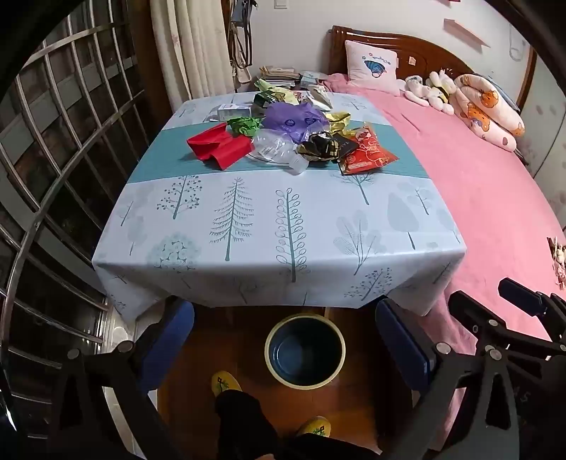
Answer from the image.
Depth estimate for the surface at <113, 281>, please. Reply in plain English.
Measured from the camera, the surface at <113, 281> is 30.1 centimeters away.
How far does the camera sit from the surface at <409, 230>? Reply in plain English.
The distance between the camera and the surface at <409, 230> comes out to 29.6 centimeters.
How far away does the surface at <139, 325> sit from the point where this was shot? Reply in plain English.
Seen from the camera, the surface at <139, 325> lies at a depth of 57.2 centimeters.
what depth is the surface at <440, 123> at
Reply in plain English.
The surface at <440, 123> sits 87.6 centimeters from the camera.
Is it the case that the surface at <315, 122> is closer to the camera than the surface at <266, 241>? Return a boolean.
False
distance from camera to the surface at <440, 197>? Reply in plain English.
Along the camera's viewing axis, the surface at <440, 197> is 34.0 centimeters out.
